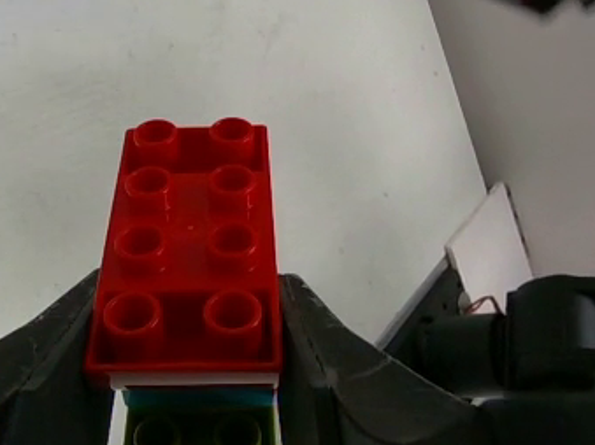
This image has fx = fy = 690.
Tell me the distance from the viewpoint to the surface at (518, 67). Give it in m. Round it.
approx. 0.72 meters
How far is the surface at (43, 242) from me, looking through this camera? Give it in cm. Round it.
approx. 28 centimeters
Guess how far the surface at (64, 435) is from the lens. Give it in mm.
approx. 91 millimeters
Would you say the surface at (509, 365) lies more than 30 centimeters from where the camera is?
yep
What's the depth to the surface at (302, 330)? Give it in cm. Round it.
approx. 11 centimeters
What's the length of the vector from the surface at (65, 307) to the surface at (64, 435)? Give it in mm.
approx. 30 millimeters
